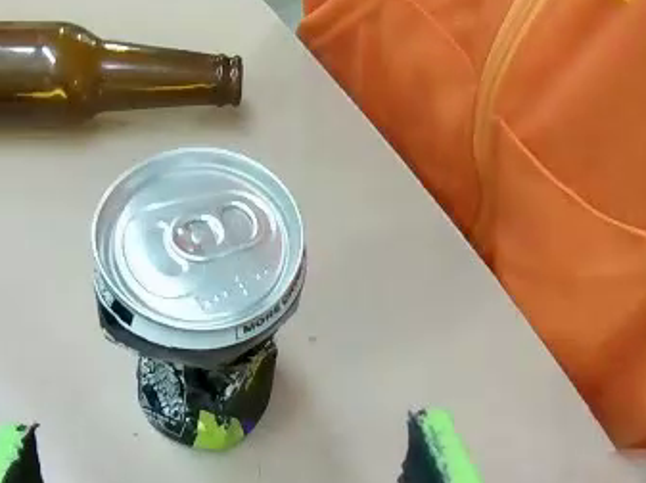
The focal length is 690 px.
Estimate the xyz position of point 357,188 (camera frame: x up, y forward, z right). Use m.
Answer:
(0.026, 0.346, 0.018)

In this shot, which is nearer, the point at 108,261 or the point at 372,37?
the point at 108,261

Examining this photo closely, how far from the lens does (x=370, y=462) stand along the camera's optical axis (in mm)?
275

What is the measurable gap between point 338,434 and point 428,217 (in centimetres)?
12.0

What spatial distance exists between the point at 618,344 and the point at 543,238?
0.058 meters

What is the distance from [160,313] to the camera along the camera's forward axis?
6.42 inches

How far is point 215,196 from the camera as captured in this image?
181 mm

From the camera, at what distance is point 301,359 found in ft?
0.966

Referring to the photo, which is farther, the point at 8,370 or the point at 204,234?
the point at 8,370

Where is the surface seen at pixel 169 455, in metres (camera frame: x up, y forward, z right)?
(-0.086, 0.264, -0.060)

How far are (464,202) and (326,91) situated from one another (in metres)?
0.100

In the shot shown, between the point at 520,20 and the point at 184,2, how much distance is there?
218 millimetres

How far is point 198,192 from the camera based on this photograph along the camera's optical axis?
0.592 ft

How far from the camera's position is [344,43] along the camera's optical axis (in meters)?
0.375

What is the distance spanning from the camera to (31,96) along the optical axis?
0.305 m

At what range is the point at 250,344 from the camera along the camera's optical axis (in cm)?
16.8

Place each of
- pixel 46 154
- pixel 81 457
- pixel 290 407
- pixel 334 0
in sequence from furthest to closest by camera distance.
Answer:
pixel 334 0 → pixel 46 154 → pixel 290 407 → pixel 81 457

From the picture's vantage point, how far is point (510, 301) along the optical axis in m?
0.327

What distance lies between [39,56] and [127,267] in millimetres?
184

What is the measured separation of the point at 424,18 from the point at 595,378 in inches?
7.38

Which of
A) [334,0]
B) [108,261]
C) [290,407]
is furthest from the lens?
[334,0]

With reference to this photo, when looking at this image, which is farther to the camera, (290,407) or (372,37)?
(372,37)

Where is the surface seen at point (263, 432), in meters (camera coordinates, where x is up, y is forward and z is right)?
(-0.078, 0.275, -0.023)
